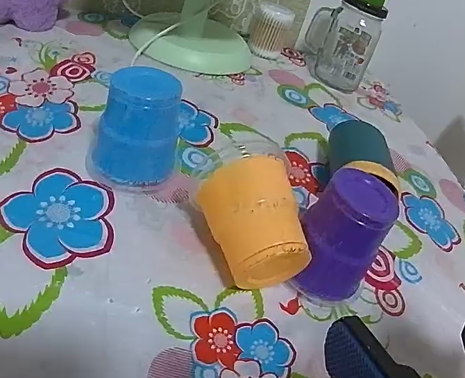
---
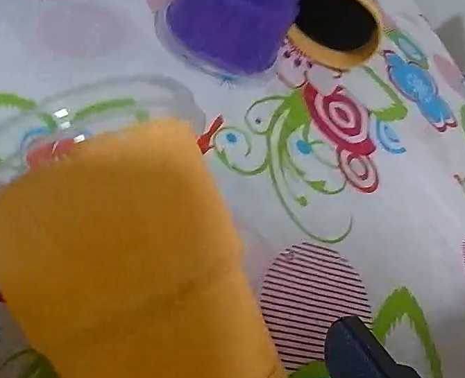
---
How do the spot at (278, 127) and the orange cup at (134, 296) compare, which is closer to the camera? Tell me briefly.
Going with the orange cup at (134, 296).
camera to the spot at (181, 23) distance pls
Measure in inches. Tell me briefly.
That's 8.4 in.
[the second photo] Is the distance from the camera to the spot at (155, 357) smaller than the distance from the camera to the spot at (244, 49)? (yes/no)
yes
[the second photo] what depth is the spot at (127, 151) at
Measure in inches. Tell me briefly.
Close to 3.5 in.
